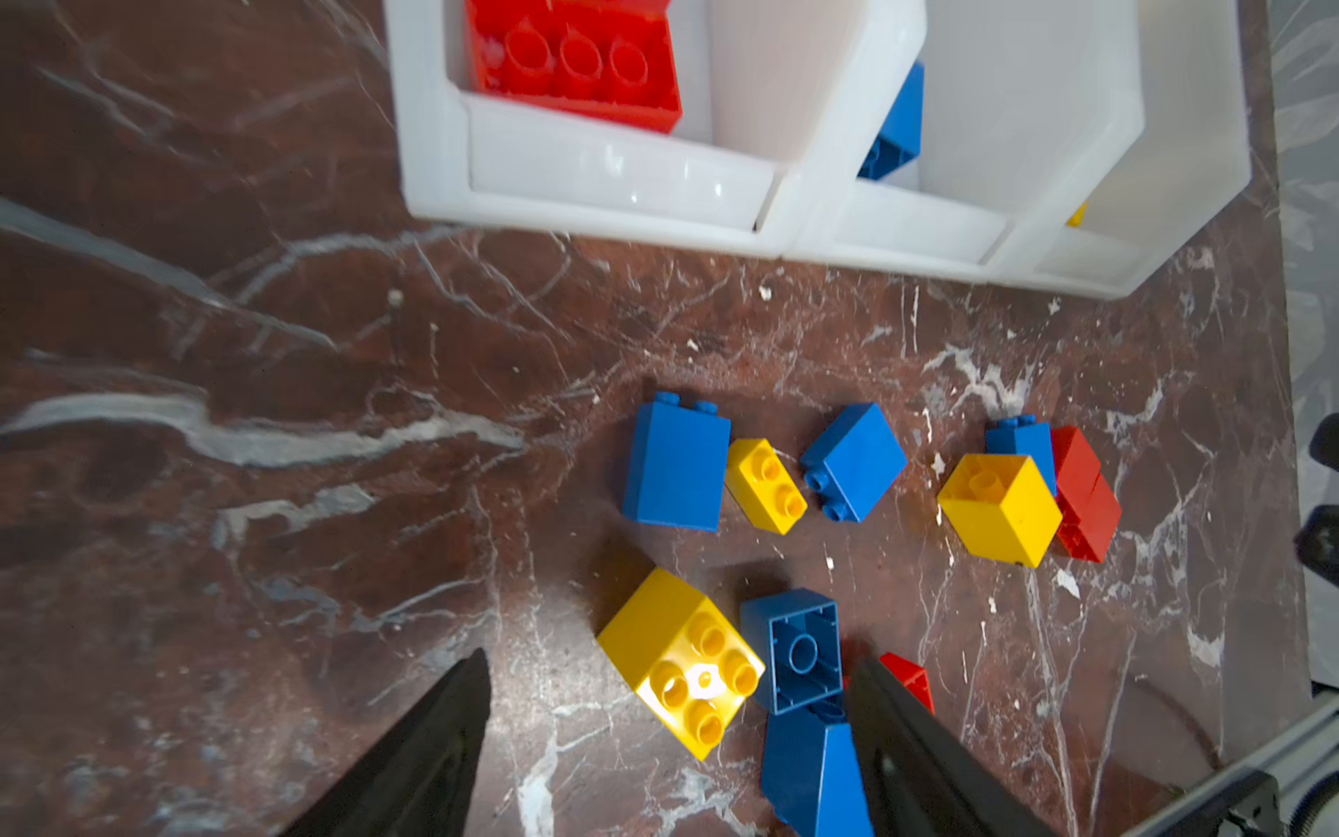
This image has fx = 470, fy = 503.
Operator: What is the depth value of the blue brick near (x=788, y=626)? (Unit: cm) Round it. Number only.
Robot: 18
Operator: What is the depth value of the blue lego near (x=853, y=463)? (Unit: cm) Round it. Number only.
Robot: 19
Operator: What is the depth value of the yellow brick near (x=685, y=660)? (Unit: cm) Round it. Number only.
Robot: 13
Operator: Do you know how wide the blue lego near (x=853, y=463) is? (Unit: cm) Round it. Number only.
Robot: 4
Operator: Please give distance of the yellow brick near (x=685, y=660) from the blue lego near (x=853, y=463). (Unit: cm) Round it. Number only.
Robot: 11
